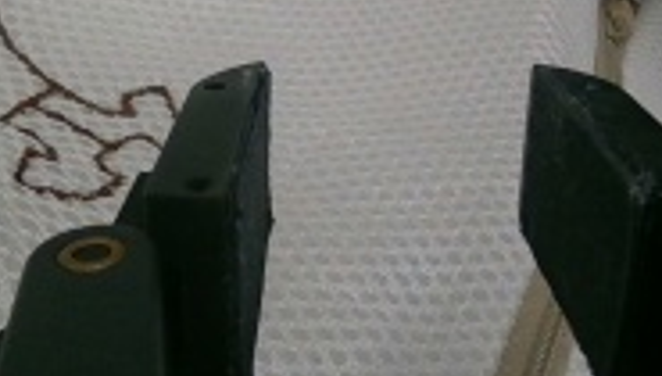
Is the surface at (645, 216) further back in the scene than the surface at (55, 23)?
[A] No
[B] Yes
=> A
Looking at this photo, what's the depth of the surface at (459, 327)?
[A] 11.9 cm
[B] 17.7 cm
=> B
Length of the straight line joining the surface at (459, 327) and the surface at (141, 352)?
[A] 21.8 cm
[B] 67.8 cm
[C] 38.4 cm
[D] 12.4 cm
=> D
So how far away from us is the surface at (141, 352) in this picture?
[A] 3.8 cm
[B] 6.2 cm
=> B
